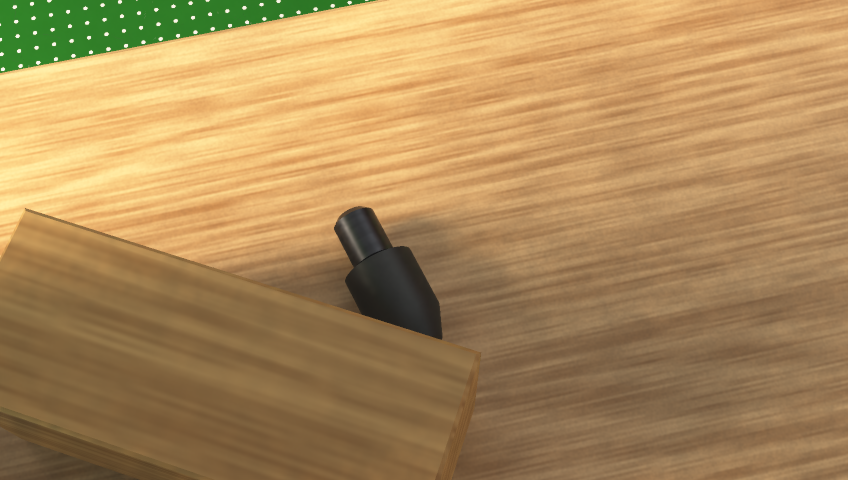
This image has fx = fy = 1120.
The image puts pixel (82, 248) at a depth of 211 millimeters.
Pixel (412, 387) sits 200 millimeters from the camera.
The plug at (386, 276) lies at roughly 240 millimeters from the camera.
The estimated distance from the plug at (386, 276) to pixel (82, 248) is 64 millimeters.
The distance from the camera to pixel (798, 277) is 256 millimeters.
